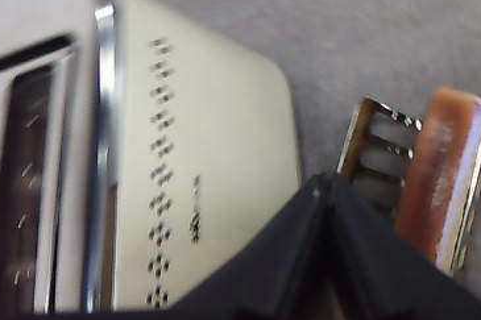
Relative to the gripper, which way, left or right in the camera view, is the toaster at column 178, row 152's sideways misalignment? left
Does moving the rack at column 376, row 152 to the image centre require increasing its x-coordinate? no
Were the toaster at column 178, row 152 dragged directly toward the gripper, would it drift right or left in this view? right
